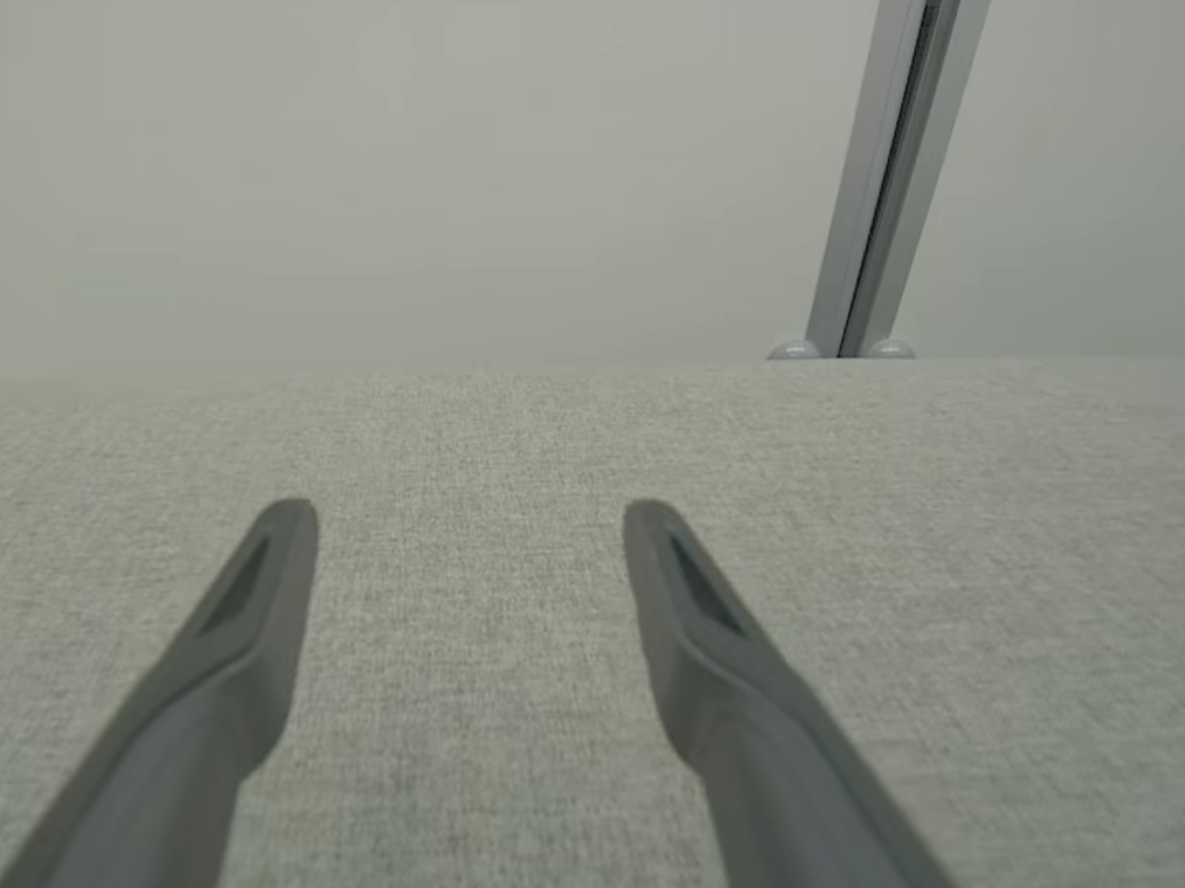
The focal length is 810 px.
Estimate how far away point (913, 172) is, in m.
0.524
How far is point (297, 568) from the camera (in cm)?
9.4
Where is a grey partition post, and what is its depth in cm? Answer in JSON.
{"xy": [895, 184], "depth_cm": 53.6}
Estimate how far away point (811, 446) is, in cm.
22.7
